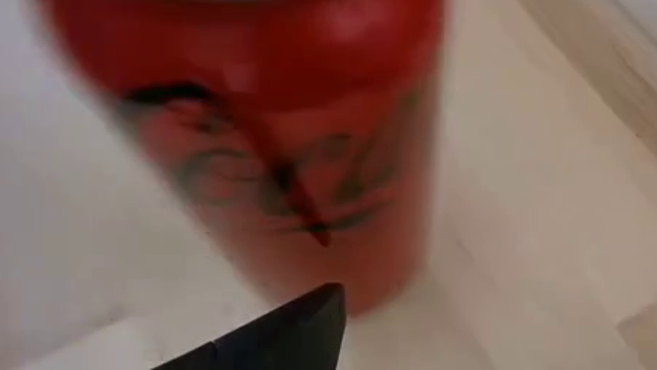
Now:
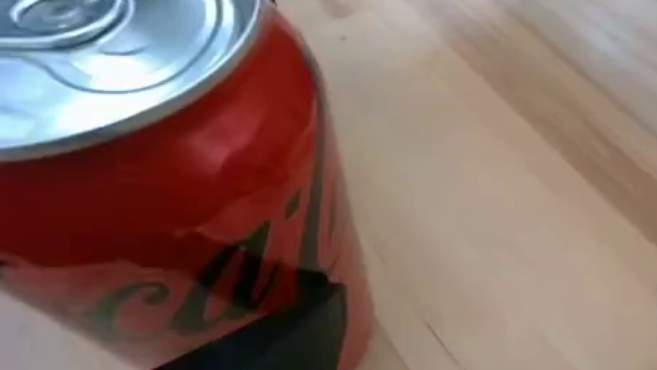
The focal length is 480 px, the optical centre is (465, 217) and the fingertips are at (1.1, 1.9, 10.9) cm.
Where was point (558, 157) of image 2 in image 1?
[589, 89]
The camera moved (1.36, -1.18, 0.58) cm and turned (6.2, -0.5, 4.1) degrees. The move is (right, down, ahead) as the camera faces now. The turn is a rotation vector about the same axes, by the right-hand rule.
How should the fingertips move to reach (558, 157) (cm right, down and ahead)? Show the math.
Match in image 1: (589, 89)
Lens distortion: small
Corrected for the turn = (589, 89) rotated by (-6.2, 0.5, -4.1) degrees = (583, 135)
Parallax in x = 583 − 558 = 25 px
Pixels from centre = 583 − 465 = 118 px
Depth = (focal length × move right − pixels from centre × move ahead) / parallax = (480 × 1.36 − 118 × 0.58) / 25 = (652.8 − 68.44) / 25 = 584.36 / 25 = 23.4 cm
Right of the camera = (x − centre x) × depth / focal length = (558 − 465) × 23.4 / 480 = 4.5 cm
Down from the camera = (y − centre y) × depth / focal length = (157 − 217) × 23.4 / 480 = -2.9 cm
From the fingertips = (right, down, depth) − fingertips = (4.5, -2.9, 23.4) − (1.1, 1.9, 10.9) = (3.4, -4.8, 12.5) cm
Between the fingers? no
